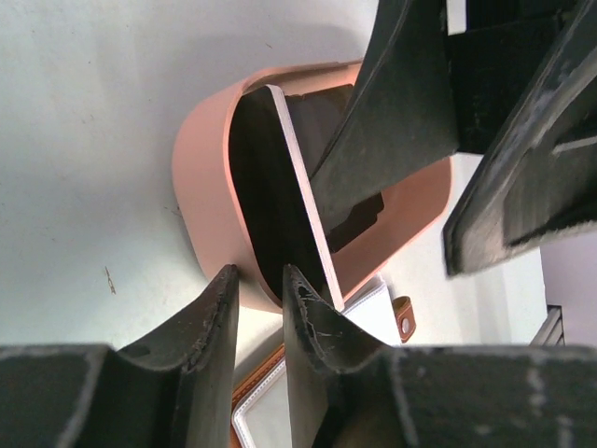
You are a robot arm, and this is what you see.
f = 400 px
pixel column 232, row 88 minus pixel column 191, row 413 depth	8.7 centimeters
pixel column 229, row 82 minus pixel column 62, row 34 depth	5.7 centimeters
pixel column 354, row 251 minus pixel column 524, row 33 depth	6.0 centimeters
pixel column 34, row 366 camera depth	3.1 centimeters
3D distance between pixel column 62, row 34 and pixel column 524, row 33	16.1 centimeters
